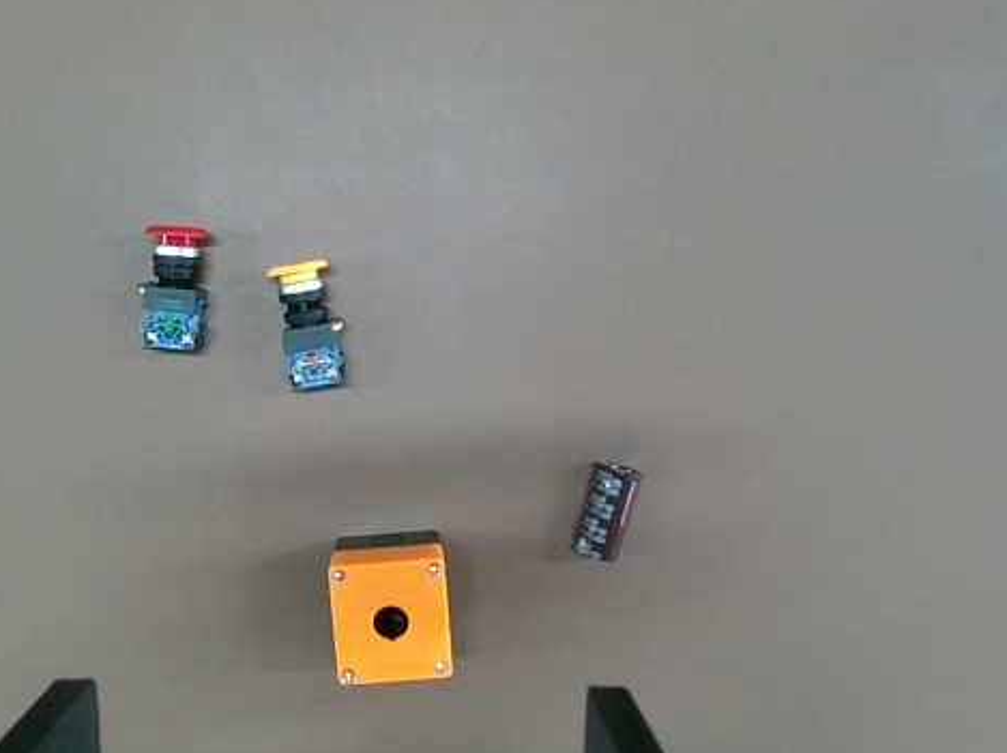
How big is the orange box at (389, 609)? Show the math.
Physical span ~ 9.3 cm
Edges: (384, 534), (395, 681)
Span in the image = sqrt((395 - 384)**2 + (681 - 534)**2) = 147 px
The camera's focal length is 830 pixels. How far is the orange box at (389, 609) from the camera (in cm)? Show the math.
Depth = focal length * physical span / span in the image = 830 * 9.3 / 147 = 52.5 cm
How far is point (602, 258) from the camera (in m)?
0.541
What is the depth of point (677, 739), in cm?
59.3
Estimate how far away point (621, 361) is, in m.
0.551
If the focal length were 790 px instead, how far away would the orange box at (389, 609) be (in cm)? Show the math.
Depth = focal length * physical span / span in the image = 790 * 9.3 / 147 = 50.0 cm
